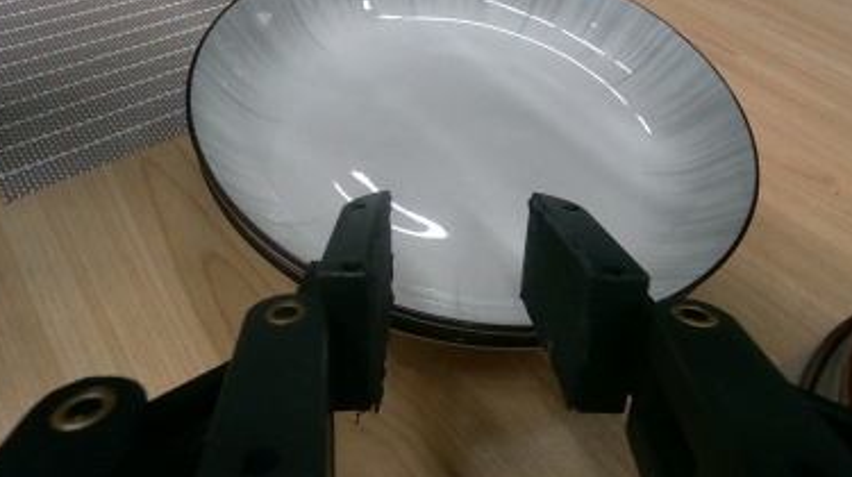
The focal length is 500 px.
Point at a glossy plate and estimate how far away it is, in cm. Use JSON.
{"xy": [441, 73], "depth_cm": 20.7}
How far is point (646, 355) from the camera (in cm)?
7.1
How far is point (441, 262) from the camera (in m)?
0.153
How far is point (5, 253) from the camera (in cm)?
15.0
